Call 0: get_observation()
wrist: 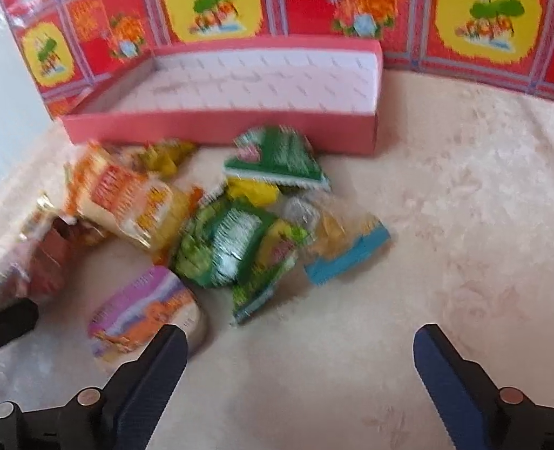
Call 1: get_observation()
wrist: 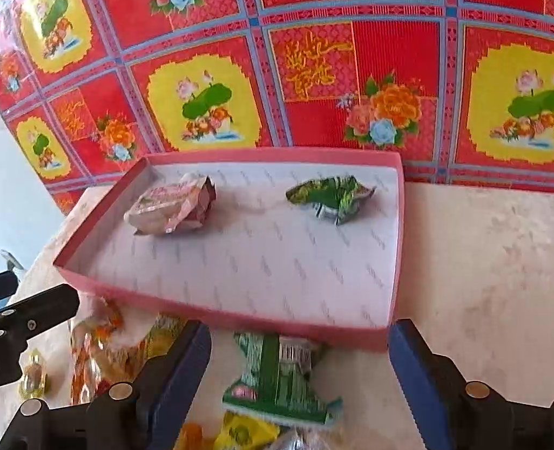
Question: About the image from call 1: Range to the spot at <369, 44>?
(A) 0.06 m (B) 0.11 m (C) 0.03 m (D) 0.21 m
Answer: (D)

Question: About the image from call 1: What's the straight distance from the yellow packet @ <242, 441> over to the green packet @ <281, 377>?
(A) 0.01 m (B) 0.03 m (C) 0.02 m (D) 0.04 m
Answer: (D)

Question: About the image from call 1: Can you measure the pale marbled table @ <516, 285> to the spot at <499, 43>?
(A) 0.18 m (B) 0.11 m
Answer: (A)

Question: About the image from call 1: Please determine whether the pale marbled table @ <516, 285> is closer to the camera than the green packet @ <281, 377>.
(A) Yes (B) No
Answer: (B)

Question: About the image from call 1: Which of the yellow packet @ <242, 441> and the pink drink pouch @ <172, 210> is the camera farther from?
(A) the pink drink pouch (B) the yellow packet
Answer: (A)

